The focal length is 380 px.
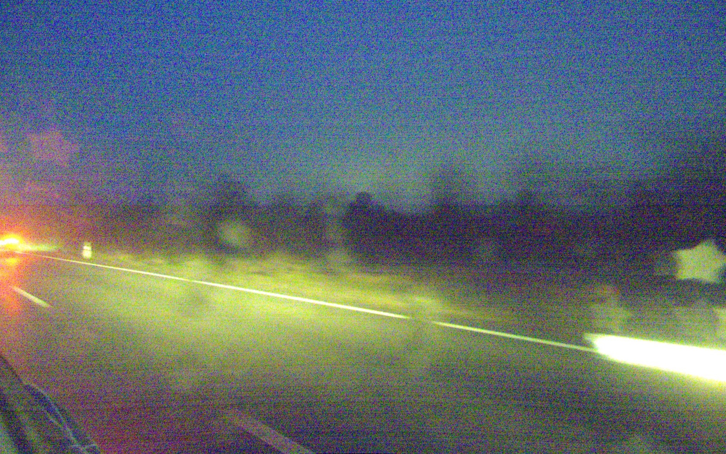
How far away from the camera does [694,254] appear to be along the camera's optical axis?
7961 millimetres

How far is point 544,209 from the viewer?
36.8ft

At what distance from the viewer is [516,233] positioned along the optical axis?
35.3 feet

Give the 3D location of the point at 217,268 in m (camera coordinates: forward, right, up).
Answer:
(16.20, -5.99, -1.80)

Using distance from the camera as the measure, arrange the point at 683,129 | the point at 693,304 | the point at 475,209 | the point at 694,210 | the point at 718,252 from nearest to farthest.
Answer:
the point at 693,304 < the point at 718,252 < the point at 694,210 < the point at 683,129 < the point at 475,209

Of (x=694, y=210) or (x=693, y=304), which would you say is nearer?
(x=693, y=304)

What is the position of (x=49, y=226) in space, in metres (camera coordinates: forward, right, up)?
(39.81, -32.48, -0.13)

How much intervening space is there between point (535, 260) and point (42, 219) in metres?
55.0

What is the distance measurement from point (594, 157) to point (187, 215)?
21.5m

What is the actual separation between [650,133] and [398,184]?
788 cm

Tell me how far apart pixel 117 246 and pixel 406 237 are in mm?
23606

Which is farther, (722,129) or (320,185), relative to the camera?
(320,185)

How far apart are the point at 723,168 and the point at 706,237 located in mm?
1493

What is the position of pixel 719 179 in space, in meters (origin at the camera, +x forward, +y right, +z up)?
(8.77, 8.42, 1.04)

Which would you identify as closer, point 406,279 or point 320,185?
point 406,279

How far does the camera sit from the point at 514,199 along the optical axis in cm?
1248

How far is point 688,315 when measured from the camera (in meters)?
6.06

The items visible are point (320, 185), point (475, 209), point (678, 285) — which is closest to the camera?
point (678, 285)

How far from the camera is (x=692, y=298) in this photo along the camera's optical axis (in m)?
6.91

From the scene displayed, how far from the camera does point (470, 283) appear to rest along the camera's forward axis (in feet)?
31.8

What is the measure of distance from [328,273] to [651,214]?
953cm

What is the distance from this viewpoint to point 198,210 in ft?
64.6

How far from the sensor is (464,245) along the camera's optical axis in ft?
38.3
